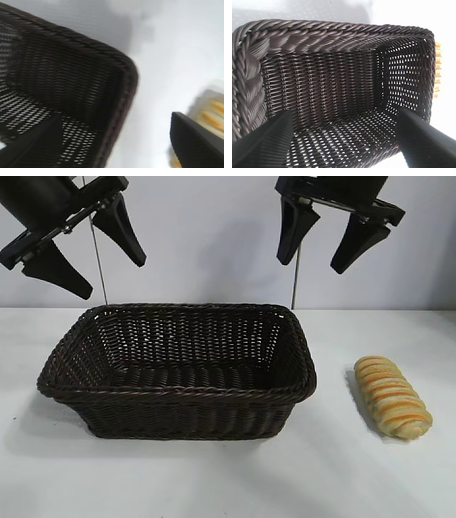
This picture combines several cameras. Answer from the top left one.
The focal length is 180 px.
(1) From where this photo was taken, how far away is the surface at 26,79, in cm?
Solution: 29.4 cm
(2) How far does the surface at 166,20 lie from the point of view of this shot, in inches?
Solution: 11.3 in
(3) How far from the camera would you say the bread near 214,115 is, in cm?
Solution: 29.1 cm
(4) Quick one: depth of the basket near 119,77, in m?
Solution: 0.291 m
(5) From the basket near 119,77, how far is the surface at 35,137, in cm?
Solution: 21.2 cm
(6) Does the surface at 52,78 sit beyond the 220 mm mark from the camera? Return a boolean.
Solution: true
